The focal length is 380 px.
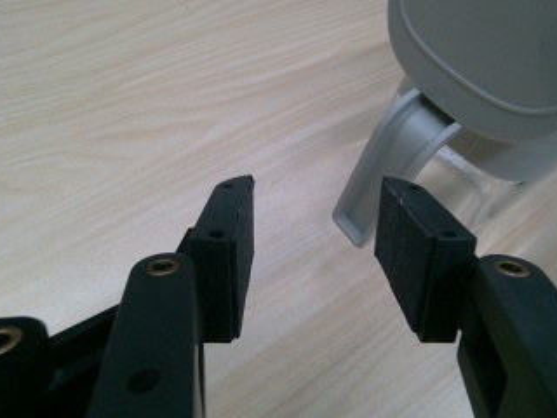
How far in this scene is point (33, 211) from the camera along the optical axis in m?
0.190

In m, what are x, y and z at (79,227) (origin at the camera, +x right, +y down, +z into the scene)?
(-0.098, 0.009, 0.188)

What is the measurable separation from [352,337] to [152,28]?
25.7 cm

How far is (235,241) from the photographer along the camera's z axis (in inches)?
3.23

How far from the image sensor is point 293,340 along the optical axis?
0.555 feet

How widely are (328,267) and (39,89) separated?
0.674 ft

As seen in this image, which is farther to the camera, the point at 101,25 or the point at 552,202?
the point at 101,25

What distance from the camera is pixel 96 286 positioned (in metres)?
0.173

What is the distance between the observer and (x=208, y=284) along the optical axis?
3.22 inches

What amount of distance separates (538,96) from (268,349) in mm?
136

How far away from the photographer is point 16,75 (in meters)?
0.240

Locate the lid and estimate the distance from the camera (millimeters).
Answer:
[524,60], 100 millimeters

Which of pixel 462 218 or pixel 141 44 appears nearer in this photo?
pixel 462 218

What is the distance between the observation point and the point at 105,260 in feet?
0.592

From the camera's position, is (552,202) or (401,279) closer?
(401,279)

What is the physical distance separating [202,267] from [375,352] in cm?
12.0

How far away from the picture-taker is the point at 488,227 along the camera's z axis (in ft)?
0.712

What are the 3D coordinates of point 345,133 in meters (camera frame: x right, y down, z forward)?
(0.044, -0.050, 0.247)
